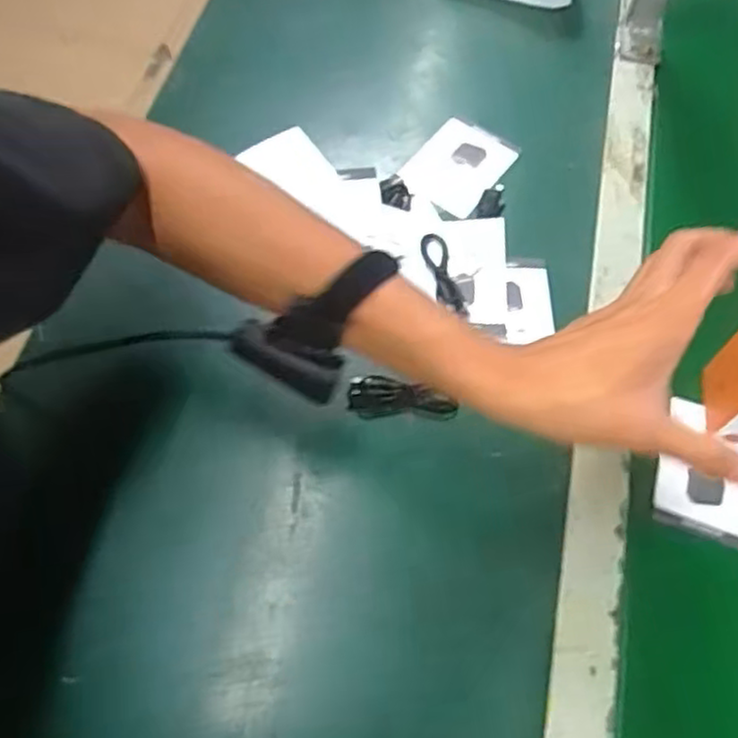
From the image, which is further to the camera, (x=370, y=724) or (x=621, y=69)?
(x=621, y=69)

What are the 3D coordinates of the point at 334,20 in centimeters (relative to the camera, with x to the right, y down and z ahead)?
(-3.2, -33.2, 68.5)

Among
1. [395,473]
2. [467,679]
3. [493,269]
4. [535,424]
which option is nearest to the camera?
[535,424]

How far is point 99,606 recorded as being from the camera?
41.3 cm

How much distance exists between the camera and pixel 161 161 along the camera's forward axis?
373mm

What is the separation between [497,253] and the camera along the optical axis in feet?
1.79

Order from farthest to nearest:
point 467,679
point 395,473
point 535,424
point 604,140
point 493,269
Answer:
1. point 604,140
2. point 493,269
3. point 395,473
4. point 467,679
5. point 535,424

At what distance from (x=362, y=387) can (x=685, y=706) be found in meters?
0.35

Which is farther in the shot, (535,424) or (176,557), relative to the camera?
(176,557)

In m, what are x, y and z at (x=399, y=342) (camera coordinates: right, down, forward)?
(0.017, -0.013, 0.369)

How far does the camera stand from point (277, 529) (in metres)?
0.44

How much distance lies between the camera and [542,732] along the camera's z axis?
1.291 ft

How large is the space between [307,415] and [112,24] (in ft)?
5.87

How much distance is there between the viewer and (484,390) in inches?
14.34

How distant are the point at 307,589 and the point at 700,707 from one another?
32.8 centimetres

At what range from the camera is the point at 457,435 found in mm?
479

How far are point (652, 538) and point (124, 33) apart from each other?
1.88 m

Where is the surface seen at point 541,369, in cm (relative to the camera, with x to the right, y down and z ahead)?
(9.1, 0.1, 36.1)

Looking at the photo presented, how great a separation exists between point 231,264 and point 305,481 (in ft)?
0.51

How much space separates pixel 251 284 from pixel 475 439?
0.622 feet

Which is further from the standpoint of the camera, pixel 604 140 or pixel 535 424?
pixel 604 140

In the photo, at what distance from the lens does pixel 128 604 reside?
41.4 centimetres

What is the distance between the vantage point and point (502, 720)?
15.59 inches
